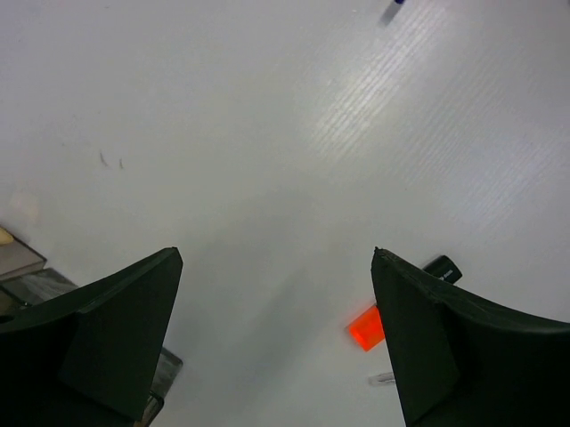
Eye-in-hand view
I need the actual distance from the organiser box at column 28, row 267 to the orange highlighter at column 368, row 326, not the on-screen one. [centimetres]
29.2 centimetres

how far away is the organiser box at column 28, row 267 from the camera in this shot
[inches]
11.5 inches

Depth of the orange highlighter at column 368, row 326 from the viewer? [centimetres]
29.4 centimetres

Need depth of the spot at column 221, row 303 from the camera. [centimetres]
31.2 centimetres

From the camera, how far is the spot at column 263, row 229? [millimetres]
302 millimetres

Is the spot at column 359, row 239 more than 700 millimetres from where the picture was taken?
no

